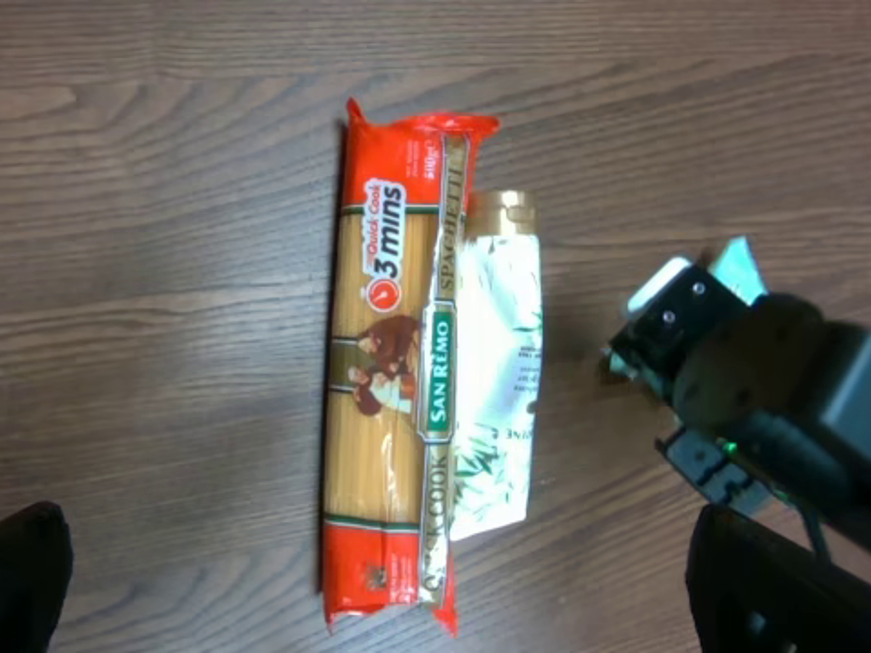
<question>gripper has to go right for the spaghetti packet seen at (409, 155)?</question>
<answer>Yes.</answer>
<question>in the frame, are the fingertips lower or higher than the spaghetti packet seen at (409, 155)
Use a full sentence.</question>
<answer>The fingertips are lower in the frame.</answer>
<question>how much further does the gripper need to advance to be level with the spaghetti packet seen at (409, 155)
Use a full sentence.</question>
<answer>Projected onto the approach axis, the distance from the fingertips to the spaghetti packet seen at (409, 155) comes to 27.3cm.</answer>
